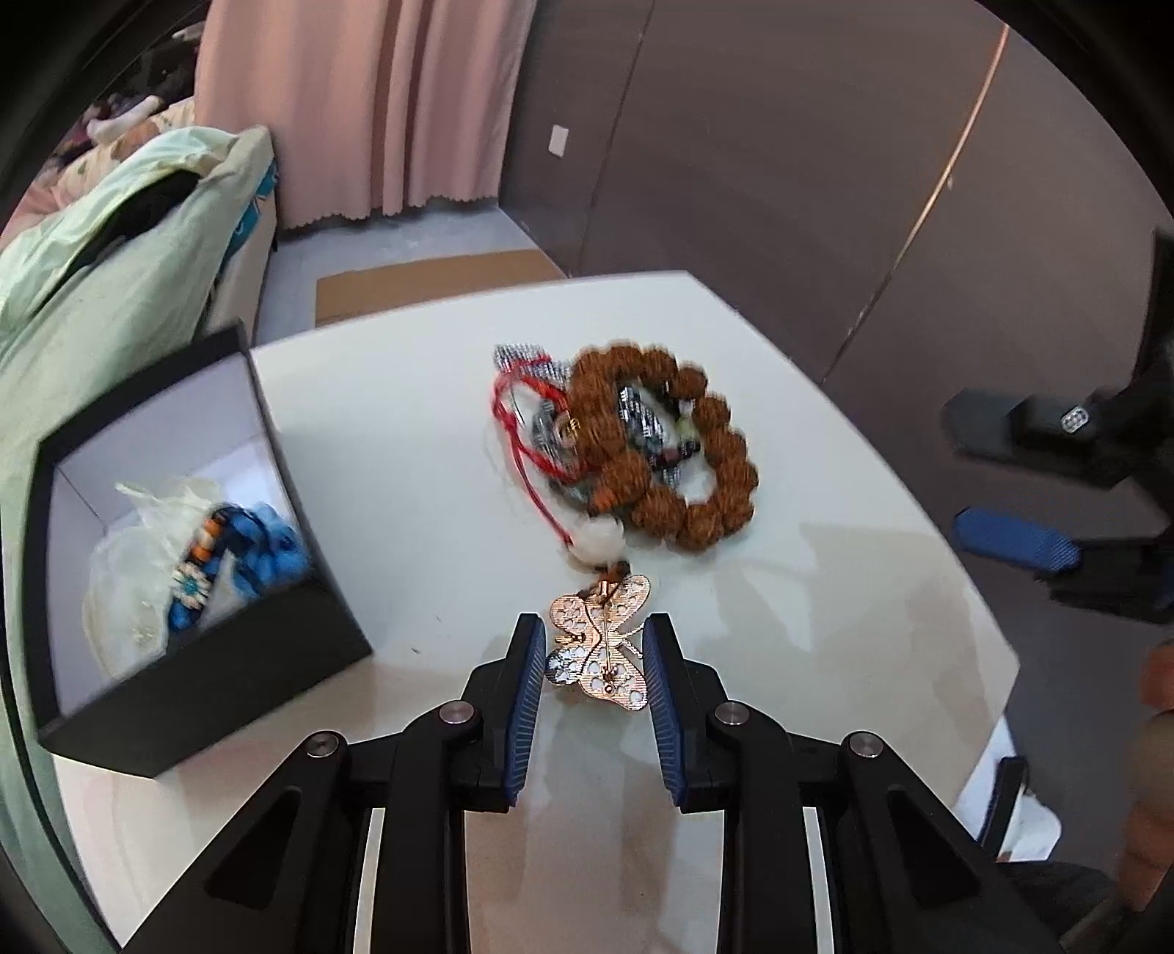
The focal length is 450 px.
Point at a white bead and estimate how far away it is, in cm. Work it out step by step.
Position in the image: (596, 541)
Edge pixels: (571, 544), (624, 539)
Size in the image = √((624 - 571)² + (544 - 539)²) = 53 px
True size ≈ 1.8 cm
Distance from the camera = focal length × true size / size in the image = 450 × 1.8 / 53 = 15.3 cm
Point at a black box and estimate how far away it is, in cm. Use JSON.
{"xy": [263, 637], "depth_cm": 7.9}
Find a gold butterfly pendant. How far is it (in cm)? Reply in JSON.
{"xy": [596, 657], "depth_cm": 13.0}
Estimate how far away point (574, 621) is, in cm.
13.4
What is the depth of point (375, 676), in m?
0.121
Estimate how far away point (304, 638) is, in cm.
9.1
